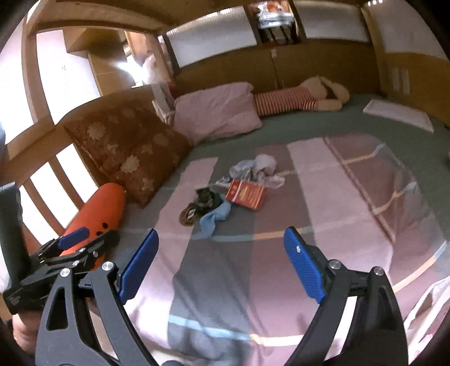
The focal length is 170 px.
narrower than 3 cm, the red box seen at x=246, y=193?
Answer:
no
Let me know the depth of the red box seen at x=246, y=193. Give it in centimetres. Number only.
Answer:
40.6
